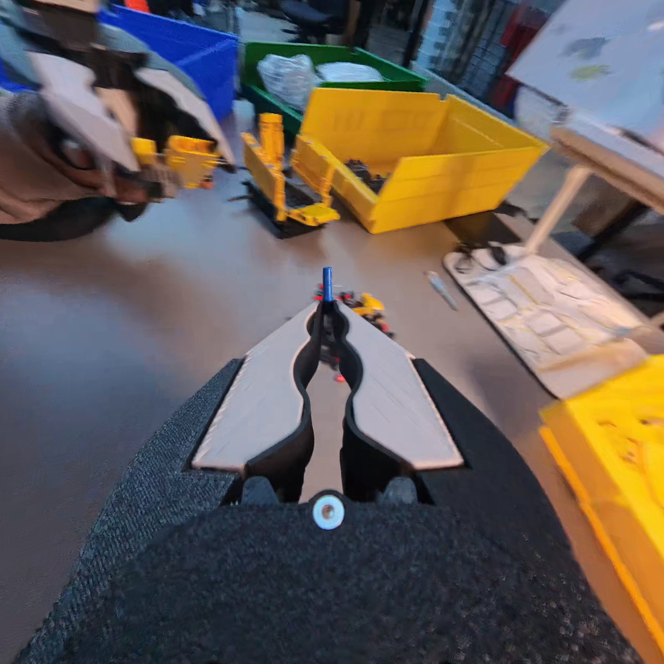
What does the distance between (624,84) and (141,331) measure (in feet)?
1.407

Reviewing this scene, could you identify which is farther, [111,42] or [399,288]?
[399,288]

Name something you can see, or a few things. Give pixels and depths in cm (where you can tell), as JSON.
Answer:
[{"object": "part-built yellow model", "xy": [287, 179]}, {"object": "small blue pin", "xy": [327, 283], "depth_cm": 13.9}]

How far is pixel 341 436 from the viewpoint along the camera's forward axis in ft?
0.695

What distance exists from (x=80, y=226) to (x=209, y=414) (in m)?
0.335

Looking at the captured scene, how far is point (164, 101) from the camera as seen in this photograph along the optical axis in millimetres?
187

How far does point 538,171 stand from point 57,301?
3631 millimetres

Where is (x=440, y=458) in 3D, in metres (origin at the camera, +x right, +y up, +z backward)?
(0.025, -0.030, -0.065)

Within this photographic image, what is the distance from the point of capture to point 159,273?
277mm

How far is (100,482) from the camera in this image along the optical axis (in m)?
0.171

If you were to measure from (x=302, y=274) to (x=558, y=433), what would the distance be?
10.47 inches

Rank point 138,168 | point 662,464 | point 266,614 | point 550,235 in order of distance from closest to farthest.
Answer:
point 266,614 → point 138,168 → point 662,464 → point 550,235

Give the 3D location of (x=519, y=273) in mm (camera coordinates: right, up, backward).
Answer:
(234, 74, -348)

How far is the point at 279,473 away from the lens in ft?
0.227

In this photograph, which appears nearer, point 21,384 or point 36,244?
point 21,384

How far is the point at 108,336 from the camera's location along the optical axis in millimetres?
228

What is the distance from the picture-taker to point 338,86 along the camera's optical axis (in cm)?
42.8

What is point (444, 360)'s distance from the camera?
10.67 inches
